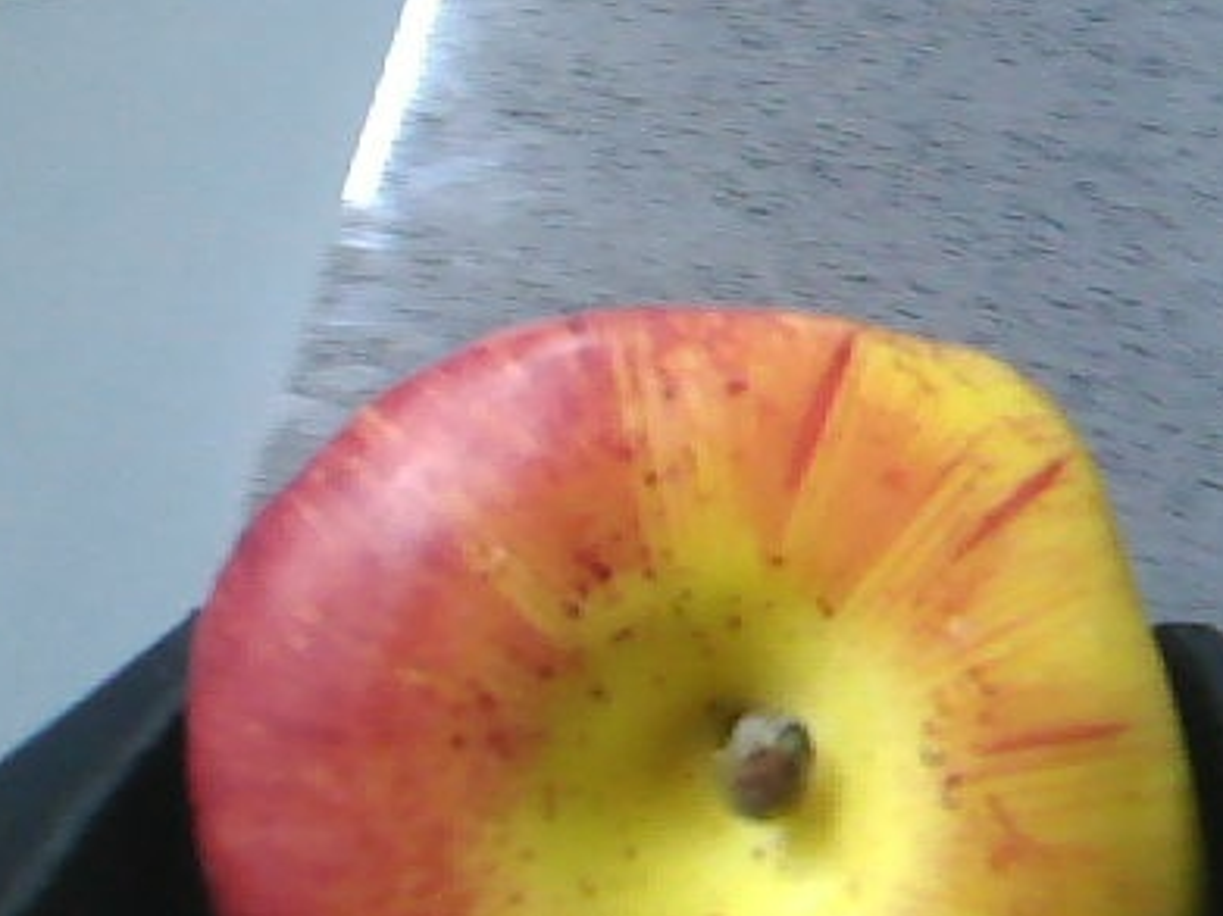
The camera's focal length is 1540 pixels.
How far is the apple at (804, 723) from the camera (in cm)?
9.4
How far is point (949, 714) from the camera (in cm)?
9.3
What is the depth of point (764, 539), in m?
0.10
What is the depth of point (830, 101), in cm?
41.0
